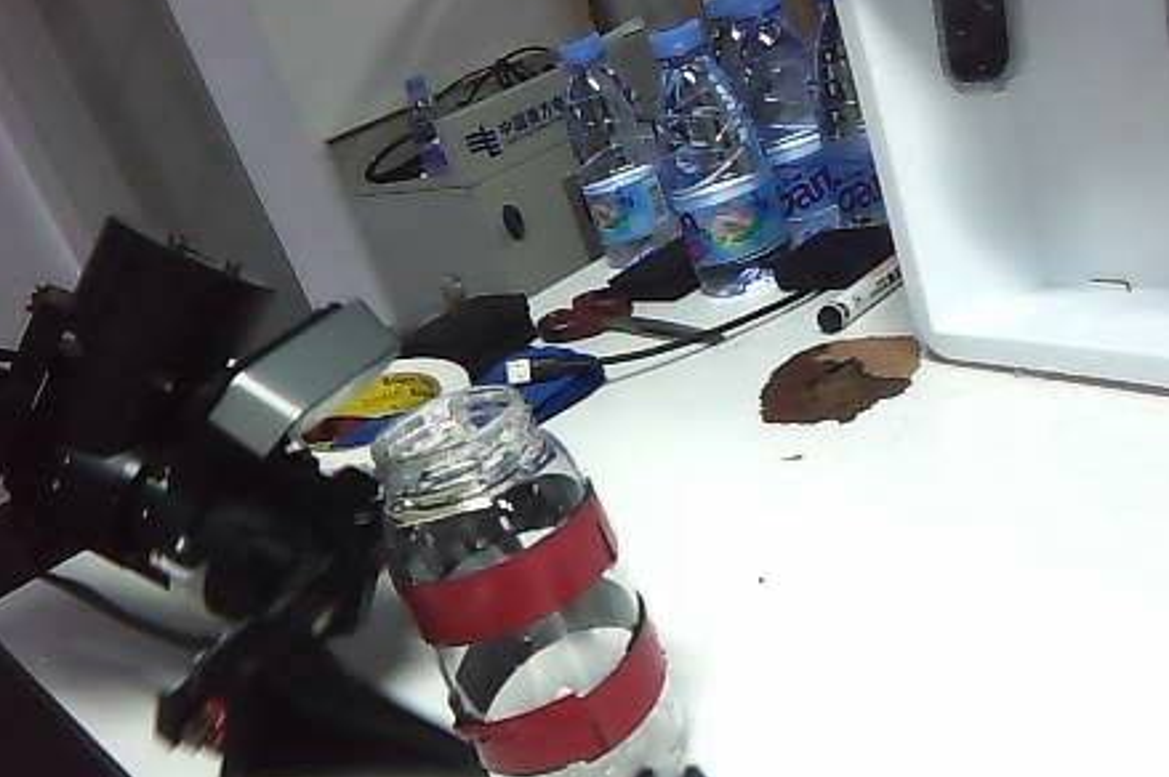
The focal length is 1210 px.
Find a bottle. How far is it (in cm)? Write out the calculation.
Pixel: (717, 176)
Opposite edges: (663, 29), (754, 282)
Span in the image = √((754 - 663)² + (282 - 29)²) = 269 px
True span ≈ 15.9 cm
Distance from the camera = focal length × true span / span in the image = 1210 × 15.9 / 269 = 71.5 cm
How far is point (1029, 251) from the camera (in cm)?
54.6
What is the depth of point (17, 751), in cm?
239.6
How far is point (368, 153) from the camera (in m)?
2.217
